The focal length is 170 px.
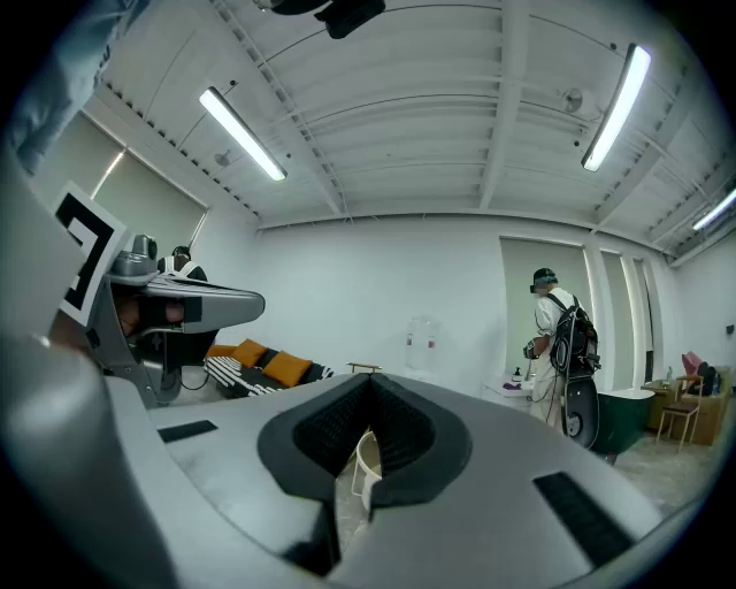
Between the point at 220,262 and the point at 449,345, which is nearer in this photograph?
the point at 449,345

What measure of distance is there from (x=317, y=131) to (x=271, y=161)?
1.877ft

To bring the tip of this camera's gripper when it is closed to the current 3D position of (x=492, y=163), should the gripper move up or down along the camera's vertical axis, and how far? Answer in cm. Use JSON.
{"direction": "up", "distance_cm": 124.0}

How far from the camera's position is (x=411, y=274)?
6.661 feet

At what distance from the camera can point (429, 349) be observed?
4.559 feet

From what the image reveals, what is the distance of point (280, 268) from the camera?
9.077ft

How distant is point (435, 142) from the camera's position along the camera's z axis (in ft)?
4.41

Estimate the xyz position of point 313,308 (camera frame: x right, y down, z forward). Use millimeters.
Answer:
(-734, 284, 2302)

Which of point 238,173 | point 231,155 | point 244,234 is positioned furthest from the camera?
point 244,234

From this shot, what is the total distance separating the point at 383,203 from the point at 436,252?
3.322 ft

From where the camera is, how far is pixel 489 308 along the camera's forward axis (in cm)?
163.2

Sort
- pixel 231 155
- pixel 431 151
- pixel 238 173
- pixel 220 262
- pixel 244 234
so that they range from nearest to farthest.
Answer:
1. pixel 431 151
2. pixel 231 155
3. pixel 238 173
4. pixel 220 262
5. pixel 244 234

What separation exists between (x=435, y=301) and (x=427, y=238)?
82.8 cm

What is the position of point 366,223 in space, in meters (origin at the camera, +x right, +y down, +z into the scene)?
(-0.016, -0.951, 2.485)

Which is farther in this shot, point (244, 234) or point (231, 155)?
point (244, 234)

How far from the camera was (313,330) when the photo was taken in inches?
86.52

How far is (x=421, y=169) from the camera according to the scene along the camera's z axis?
5.592 ft

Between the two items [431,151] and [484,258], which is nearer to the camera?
[431,151]

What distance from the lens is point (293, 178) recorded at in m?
2.09

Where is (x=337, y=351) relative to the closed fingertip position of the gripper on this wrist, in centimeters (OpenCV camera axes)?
(-35.2, 71.1, 190.3)

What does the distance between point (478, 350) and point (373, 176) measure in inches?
90.86

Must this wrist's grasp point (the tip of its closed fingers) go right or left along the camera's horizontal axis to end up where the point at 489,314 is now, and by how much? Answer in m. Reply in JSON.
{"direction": "right", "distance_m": 1.299}

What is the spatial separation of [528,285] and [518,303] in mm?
265

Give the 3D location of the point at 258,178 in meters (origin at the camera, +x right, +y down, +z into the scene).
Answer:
(-1.626, -1.627, 2.095)

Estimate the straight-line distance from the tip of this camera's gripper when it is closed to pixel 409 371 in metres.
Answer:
1.47

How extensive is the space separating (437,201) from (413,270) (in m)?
0.97

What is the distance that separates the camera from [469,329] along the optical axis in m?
1.64
